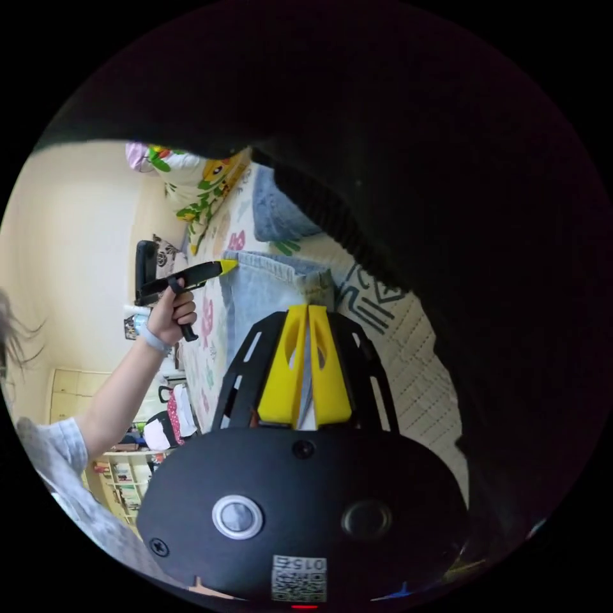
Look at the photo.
Q1. Need to know the nearer one: the spot at pixel [221, 324] or the spot at pixel [317, 233].
A1. The spot at pixel [317, 233]

Q2. Quick one: depth of the spot at pixel [174, 356]?
A2. 2320 millimeters

